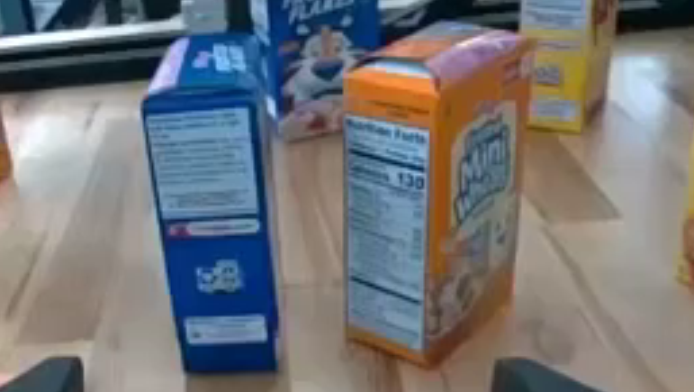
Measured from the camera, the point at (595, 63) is 57.6 centimeters away.
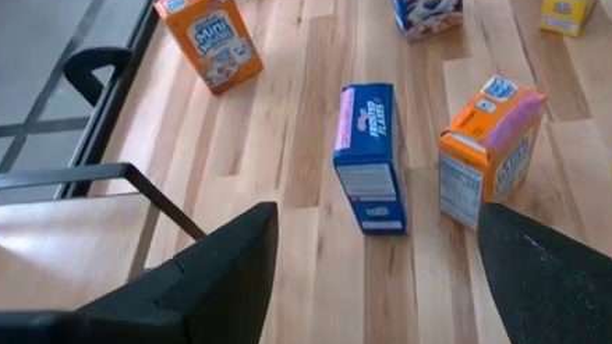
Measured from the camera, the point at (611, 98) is 41.4 centimeters away.
